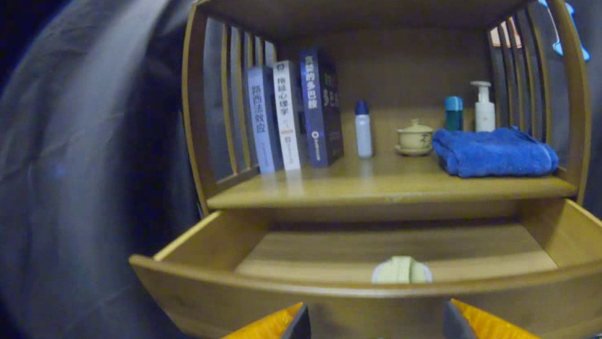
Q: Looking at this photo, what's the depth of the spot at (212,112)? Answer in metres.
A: Approximately 0.812 metres.
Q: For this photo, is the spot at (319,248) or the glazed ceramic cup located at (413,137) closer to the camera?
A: The spot at (319,248).
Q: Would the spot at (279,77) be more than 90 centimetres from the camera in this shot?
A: No.
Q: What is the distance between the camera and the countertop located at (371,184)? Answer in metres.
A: Approximately 0.360 metres.
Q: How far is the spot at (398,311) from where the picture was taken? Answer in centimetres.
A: Approximately 13.9 centimetres.
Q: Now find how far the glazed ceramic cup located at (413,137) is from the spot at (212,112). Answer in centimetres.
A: Approximately 61.5 centimetres.
